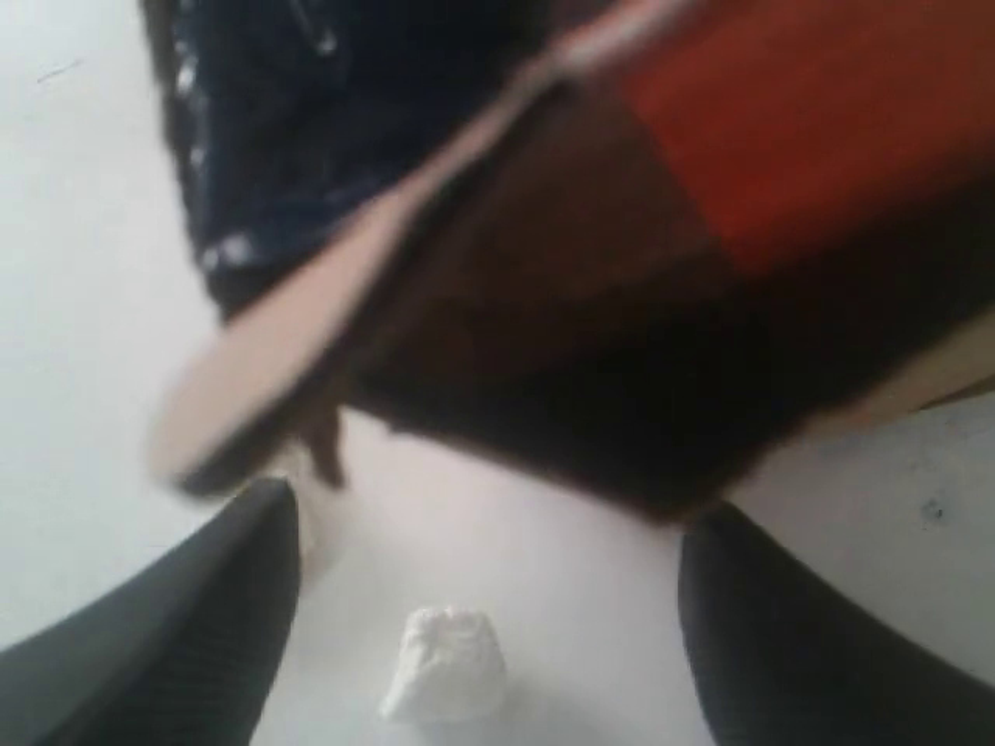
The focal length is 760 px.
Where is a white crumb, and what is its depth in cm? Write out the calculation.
Location: (443, 667)
Opposite edges: (397, 665), (504, 665)
Span in pixels = 504 - 397 = 107 px
Physical span ≈ 2.2 cm
Distance = focal length · physical span / span in pixels = 760 · 2.2 / 107 = 15.6 cm
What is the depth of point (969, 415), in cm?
21.7
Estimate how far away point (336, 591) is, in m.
0.178
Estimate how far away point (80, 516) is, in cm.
18.9
